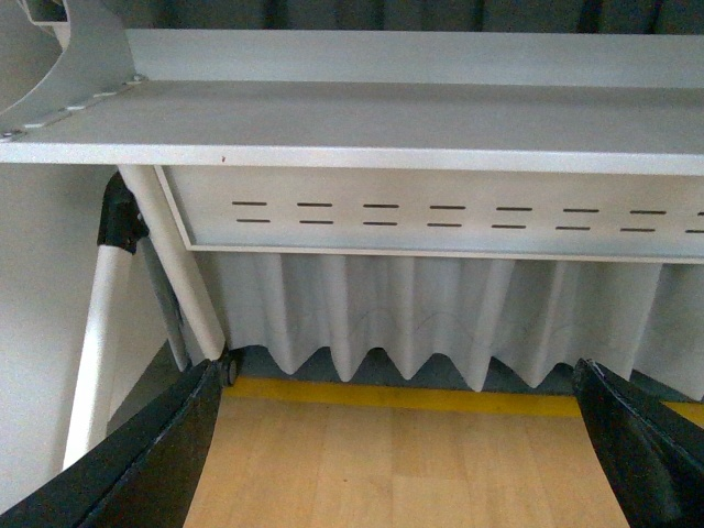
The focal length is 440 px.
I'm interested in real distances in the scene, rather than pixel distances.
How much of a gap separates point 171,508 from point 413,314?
0.675 meters

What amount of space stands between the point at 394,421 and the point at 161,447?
72.9cm

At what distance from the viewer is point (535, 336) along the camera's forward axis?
0.742m

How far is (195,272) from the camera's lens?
646 mm

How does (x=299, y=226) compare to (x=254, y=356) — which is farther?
(x=254, y=356)

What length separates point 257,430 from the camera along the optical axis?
744mm

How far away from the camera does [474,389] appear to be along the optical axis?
796 millimetres

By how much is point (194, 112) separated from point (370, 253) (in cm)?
30.1

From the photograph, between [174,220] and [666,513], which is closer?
[666,513]

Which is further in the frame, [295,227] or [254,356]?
[254,356]

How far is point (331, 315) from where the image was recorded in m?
0.732

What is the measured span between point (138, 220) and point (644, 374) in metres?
0.806

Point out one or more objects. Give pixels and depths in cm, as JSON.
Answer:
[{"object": "white table leg", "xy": [100, 352], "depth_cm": 47.5}]

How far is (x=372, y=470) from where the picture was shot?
2.274ft

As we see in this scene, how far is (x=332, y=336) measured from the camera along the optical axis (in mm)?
760

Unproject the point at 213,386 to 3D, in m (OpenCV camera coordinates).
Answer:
(-0.030, 0.026, 0.096)

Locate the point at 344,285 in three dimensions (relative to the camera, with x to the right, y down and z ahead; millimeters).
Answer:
(-11, 23, 688)

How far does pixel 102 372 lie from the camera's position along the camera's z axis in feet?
1.573
